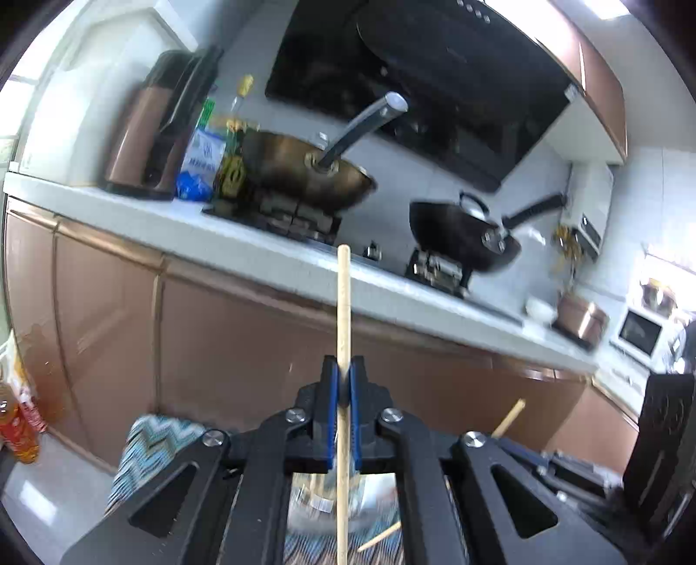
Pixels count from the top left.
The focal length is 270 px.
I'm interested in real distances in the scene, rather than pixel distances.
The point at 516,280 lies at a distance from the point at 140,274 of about 1.344 m.
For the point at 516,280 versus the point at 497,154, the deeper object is the point at 516,280.
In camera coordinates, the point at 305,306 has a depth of 0.339 m.
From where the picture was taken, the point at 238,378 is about 0.363 m away.
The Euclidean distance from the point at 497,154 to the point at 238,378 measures 1.000 m.
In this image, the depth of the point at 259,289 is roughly 0.323 m.
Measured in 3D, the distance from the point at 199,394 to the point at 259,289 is 0.216 m.
